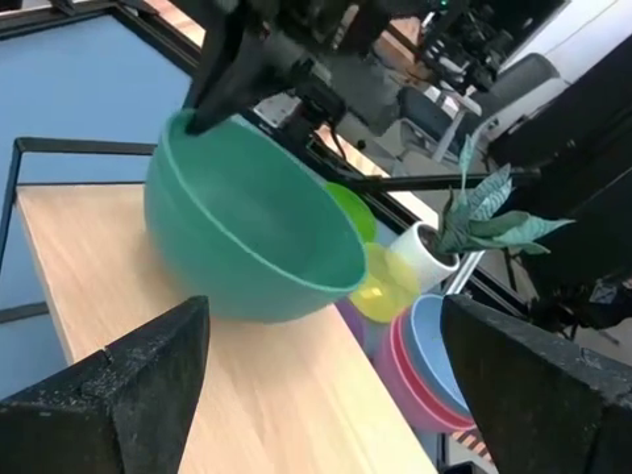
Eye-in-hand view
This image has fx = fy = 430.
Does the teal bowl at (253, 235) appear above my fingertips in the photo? yes
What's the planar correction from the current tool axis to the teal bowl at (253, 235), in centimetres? left: 3.6 / down: 4.7
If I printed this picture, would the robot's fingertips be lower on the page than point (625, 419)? no
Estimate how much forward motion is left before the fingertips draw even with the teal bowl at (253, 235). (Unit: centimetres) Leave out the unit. 20.0
